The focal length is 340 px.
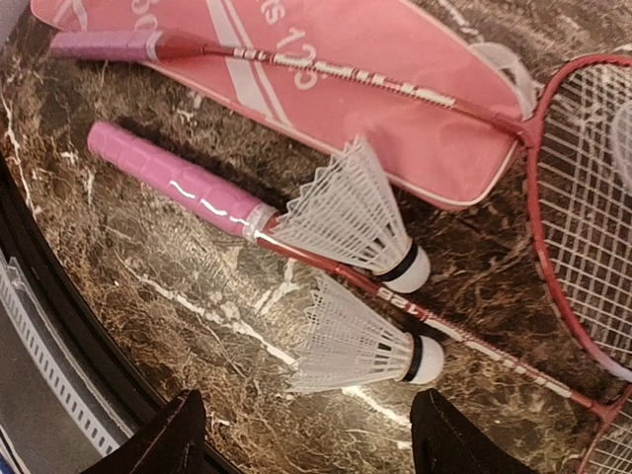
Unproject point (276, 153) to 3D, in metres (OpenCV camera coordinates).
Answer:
(-0.019, -0.052, 0.204)

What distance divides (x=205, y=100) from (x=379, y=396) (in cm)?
22.6

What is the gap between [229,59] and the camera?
0.653 ft

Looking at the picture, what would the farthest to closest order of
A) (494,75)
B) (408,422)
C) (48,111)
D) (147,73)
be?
(48,111) → (147,73) → (408,422) → (494,75)

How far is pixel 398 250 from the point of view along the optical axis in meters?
0.155

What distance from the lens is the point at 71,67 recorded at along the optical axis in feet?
0.879

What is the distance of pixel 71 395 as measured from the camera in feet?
0.814

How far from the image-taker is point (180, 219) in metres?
0.220

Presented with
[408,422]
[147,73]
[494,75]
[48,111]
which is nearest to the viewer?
[494,75]

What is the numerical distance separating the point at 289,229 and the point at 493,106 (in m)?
0.126

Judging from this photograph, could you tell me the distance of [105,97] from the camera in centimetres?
24.8

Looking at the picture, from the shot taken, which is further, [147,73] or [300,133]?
[147,73]

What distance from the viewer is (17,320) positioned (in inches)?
10.84

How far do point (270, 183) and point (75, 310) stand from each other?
213 millimetres

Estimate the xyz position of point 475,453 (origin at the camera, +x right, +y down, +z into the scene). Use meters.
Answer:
(0.037, 0.047, 0.057)

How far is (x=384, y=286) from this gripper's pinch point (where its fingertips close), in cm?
9.0

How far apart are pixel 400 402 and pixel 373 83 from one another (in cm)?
18.1

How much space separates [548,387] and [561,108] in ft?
0.547

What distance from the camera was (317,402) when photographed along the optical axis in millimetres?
192

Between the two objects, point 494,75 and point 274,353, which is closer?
point 494,75

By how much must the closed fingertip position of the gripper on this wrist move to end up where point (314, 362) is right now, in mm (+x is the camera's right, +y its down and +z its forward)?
(3, 3, 47)

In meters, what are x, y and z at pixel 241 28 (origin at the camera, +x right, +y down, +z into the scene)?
(-0.044, -0.142, 0.196)

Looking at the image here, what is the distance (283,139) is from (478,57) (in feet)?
0.413

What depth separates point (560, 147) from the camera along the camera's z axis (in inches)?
6.27

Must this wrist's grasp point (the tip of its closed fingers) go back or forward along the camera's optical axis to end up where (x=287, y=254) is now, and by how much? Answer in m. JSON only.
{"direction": "forward", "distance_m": 0.087}

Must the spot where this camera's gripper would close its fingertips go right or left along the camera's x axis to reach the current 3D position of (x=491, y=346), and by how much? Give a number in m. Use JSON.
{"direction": "right", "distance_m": 0.097}
